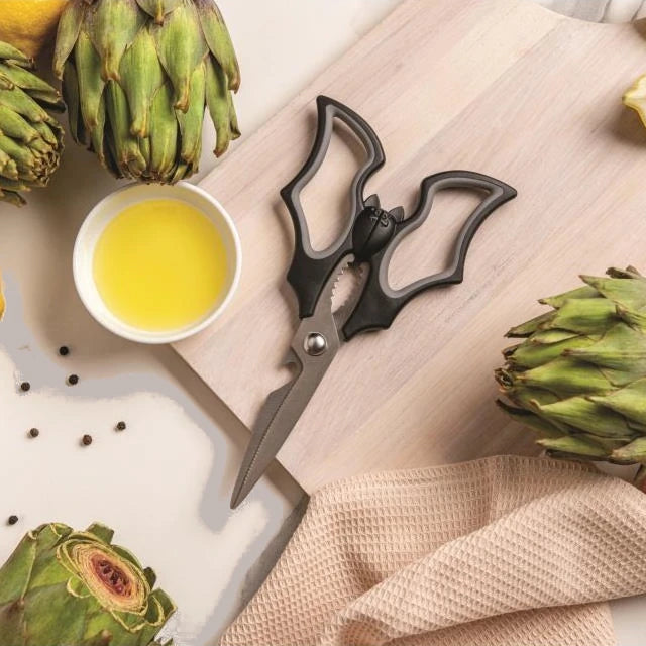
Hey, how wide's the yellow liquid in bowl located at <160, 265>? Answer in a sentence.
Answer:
The yellow liquid in bowl located at <160, 265> is roughly 70 mm across.
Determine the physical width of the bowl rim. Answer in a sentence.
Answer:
The width across the bowl rim works out to 88 mm.
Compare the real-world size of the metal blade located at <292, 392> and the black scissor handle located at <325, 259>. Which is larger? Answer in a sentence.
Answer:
Of the metal blade located at <292, 392> and the black scissor handle located at <325, 259>, the one you would call bigger is the metal blade.
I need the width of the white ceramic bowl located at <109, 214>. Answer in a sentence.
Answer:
In reality, the white ceramic bowl located at <109, 214> is 87 mm wide.
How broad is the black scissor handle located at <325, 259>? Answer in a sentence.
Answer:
The black scissor handle located at <325, 259> is approximately 43 mm in width.
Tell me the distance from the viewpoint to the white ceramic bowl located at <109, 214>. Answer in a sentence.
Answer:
Seen from the camera, the white ceramic bowl located at <109, 214> lies at a depth of 722 mm.
